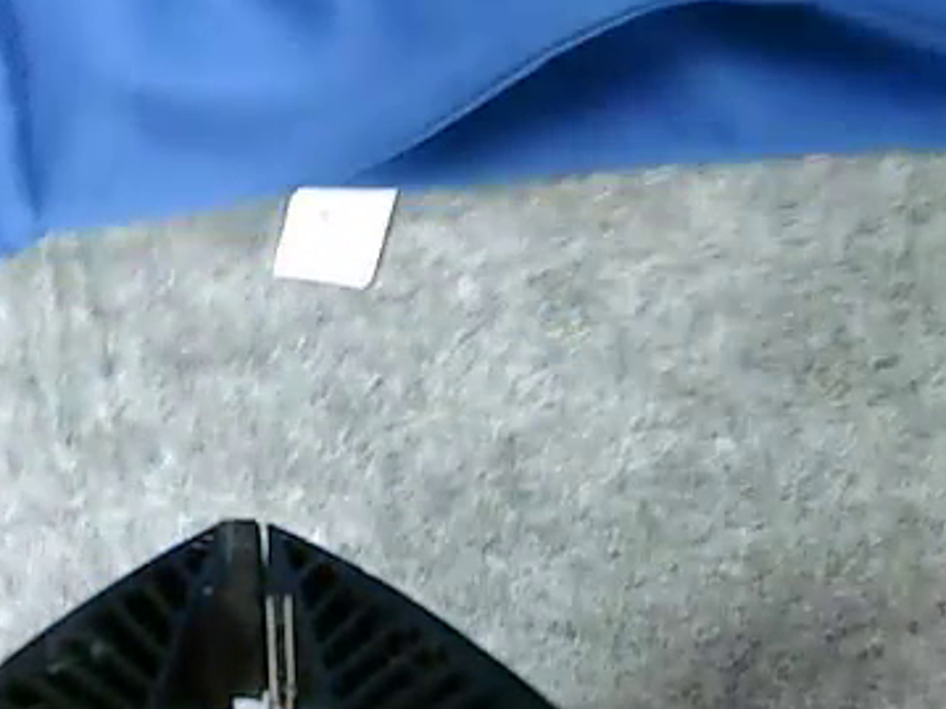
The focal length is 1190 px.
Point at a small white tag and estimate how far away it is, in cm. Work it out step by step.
Pixel: (335, 233)
Endpoints: (283, 226), (385, 241)
Span in pixels = √((385 - 283)² + (241 - 226)²) = 103 px
Physical span ≈ 1.5 cm
Depth = focal length × physical span / span in pixels = 1190 × 1.5 / 103 = 17.3 cm
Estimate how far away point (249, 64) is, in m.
0.146
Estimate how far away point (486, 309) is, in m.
0.180
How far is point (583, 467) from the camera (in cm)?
19.3
